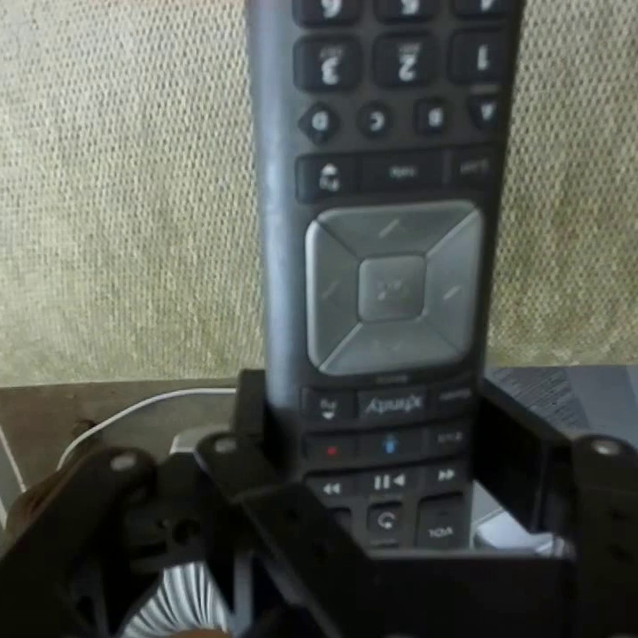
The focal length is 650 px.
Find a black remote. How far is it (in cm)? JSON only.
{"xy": [382, 73], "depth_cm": 11.5}
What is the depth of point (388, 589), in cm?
8.1
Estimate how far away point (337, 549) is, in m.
0.089
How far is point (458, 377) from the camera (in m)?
0.139
